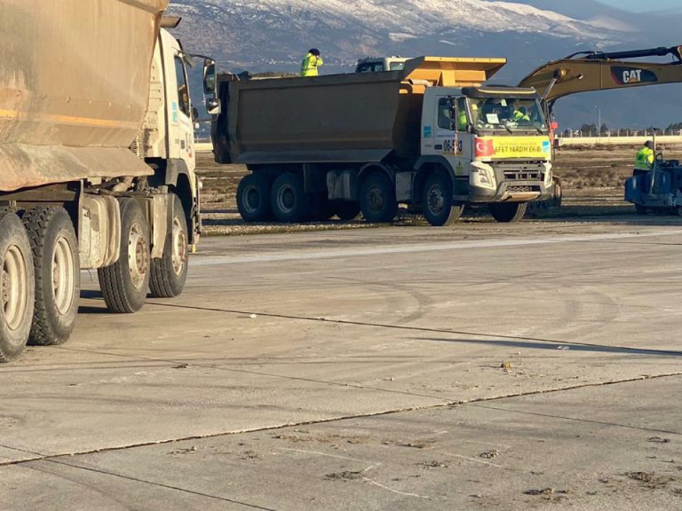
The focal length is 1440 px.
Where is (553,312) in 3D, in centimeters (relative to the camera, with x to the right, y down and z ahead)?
(202, 54, 1362)

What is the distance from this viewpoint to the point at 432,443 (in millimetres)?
7805

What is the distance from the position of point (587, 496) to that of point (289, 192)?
79.1 feet

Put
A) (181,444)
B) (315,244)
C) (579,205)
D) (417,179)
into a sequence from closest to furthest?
(181,444) < (315,244) < (417,179) < (579,205)

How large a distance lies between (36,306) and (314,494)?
17.2ft

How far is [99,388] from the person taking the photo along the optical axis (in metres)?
9.68

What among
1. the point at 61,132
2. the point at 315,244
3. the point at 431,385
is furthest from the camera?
the point at 315,244

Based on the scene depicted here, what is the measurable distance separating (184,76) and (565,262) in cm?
583

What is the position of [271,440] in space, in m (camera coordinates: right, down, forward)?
(-0.38, 1.02, 7.96)

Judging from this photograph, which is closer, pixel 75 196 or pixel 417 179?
pixel 75 196

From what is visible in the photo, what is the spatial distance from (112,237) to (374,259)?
7.53 metres

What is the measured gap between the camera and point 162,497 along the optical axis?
263 inches

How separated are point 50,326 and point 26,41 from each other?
2.30 m

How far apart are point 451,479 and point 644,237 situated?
1745 centimetres

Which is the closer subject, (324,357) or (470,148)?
(324,357)

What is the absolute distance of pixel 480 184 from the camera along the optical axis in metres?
27.0

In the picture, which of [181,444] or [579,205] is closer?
[181,444]

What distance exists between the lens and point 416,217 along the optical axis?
31729 millimetres

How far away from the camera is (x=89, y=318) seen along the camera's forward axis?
13860 mm

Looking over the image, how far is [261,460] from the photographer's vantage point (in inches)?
293

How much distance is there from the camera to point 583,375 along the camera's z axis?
9.98 metres

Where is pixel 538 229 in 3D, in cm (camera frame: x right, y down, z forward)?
(369, -49, 2676)

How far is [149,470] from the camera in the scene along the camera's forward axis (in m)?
7.22
